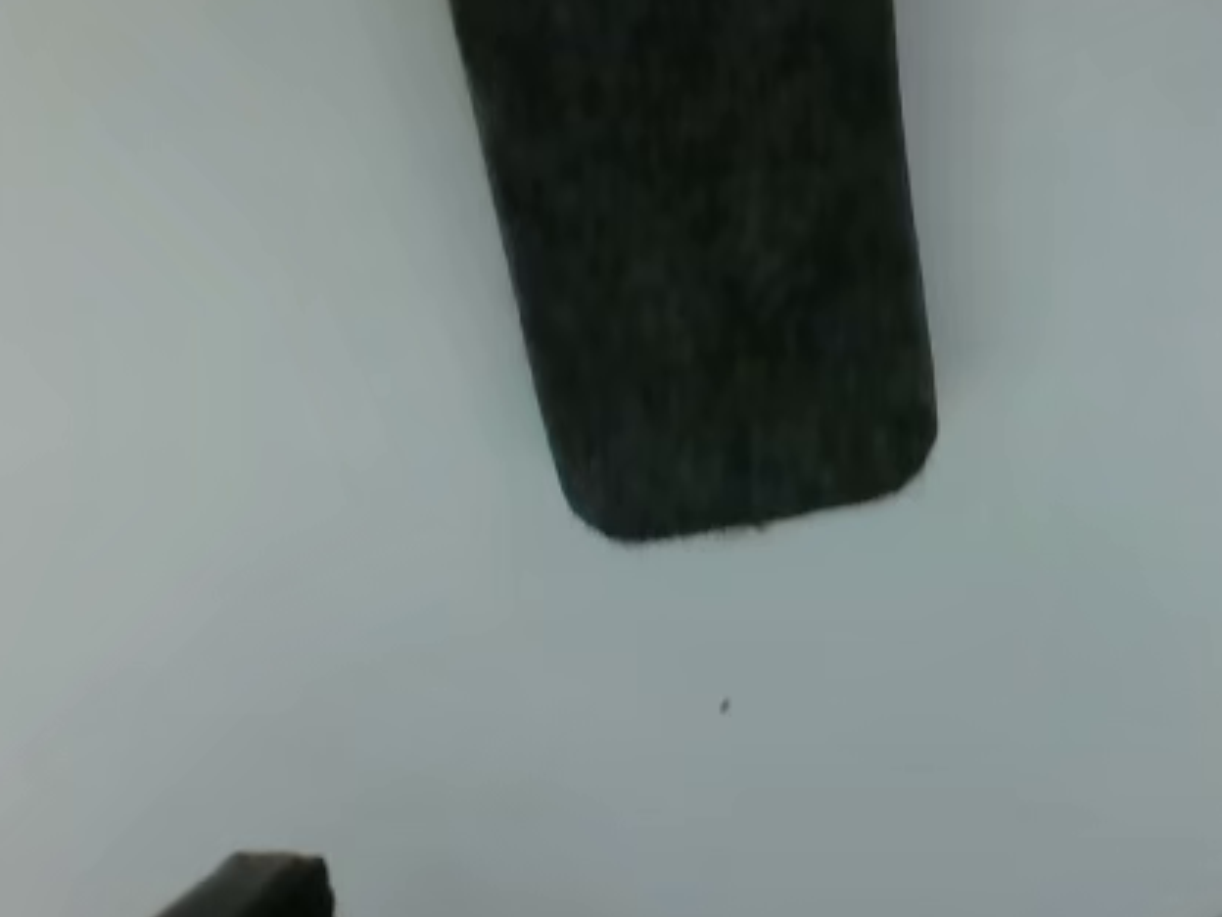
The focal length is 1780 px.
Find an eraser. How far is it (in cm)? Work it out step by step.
Position in the image: (680, 136)
Edges: (485, 152), (899, 102)
Apparent size = √((899 - 485)² + (152 - 102)²) = 417 px
Real size ≈ 4.8 cm
Distance = focal length × real size / apparent size = 1780 × 4.8 / 417 = 20.5 cm
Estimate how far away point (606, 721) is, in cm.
26.8
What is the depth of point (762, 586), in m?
0.261
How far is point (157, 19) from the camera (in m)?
0.210
